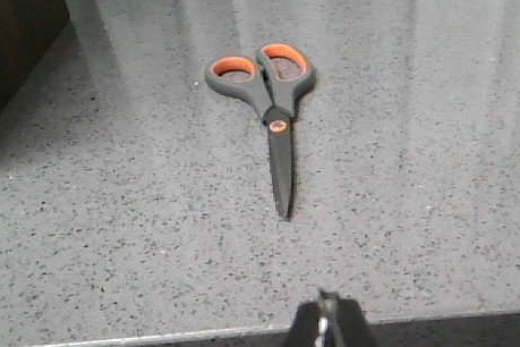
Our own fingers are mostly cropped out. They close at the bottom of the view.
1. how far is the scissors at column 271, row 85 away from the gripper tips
0.309 meters
